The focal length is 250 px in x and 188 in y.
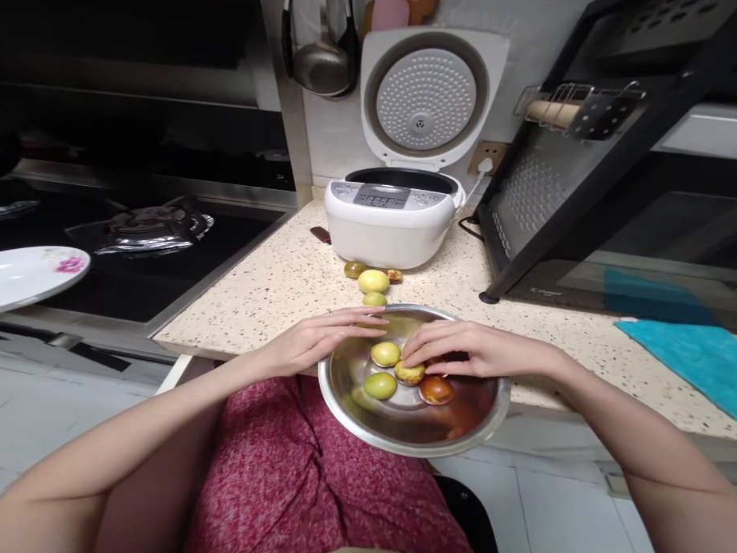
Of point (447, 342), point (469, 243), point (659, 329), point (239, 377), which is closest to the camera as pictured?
point (447, 342)

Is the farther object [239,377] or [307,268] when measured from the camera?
[307,268]

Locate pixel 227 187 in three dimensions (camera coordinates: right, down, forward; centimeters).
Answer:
(-44.1, -36.8, 80.1)

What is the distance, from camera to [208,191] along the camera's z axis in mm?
791

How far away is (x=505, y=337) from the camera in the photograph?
0.792 feet

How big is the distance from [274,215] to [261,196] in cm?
9.9

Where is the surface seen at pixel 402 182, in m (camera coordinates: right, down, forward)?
(0.067, -0.243, 0.487)

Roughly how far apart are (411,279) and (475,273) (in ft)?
0.45

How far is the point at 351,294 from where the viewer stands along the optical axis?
1.401 ft

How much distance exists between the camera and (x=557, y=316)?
1.352ft

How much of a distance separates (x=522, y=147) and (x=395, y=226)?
38.2 cm

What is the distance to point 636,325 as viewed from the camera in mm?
404

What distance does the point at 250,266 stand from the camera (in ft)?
1.55

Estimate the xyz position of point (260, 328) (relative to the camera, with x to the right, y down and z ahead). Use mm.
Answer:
(-155, 98, 363)

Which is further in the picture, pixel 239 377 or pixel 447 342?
pixel 239 377

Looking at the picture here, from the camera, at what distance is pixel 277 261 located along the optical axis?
19.35 inches

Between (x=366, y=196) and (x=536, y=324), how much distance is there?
0.38 meters

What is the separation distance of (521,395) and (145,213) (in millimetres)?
806

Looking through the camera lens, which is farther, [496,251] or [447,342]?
[496,251]

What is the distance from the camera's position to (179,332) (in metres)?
0.35

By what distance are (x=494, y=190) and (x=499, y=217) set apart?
11.3 centimetres

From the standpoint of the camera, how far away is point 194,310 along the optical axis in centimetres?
38.7

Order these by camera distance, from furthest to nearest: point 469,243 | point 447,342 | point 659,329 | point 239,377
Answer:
point 469,243 → point 659,329 → point 239,377 → point 447,342
